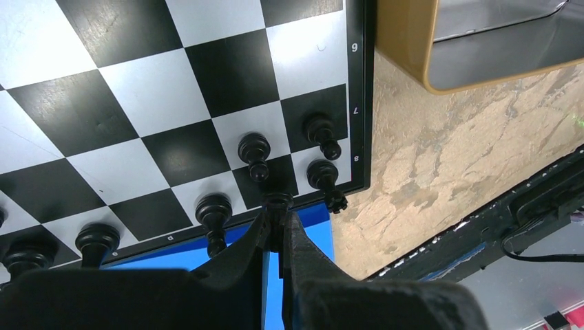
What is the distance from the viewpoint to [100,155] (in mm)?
127

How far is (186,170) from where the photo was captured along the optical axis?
14.4 cm

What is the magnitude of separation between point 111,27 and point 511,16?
0.183m

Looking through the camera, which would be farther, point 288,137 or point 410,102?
point 410,102

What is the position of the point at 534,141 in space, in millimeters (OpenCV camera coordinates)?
(187, -20, 229)

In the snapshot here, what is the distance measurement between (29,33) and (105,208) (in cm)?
8.2

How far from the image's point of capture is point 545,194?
263 mm

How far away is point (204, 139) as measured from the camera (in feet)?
0.444

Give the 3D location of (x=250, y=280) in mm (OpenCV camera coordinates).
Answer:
(-11, 26, 67)

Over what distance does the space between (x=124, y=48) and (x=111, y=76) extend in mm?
12

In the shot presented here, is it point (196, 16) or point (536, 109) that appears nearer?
point (196, 16)

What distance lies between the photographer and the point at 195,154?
0.139 meters

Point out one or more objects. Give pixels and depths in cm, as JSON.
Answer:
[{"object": "flat square chessboard", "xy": [138, 102], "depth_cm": 11.7}]

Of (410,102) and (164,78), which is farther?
(410,102)

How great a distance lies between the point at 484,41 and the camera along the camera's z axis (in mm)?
143

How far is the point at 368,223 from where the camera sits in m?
0.242

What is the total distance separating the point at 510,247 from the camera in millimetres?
323

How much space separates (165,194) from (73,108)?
0.184 ft
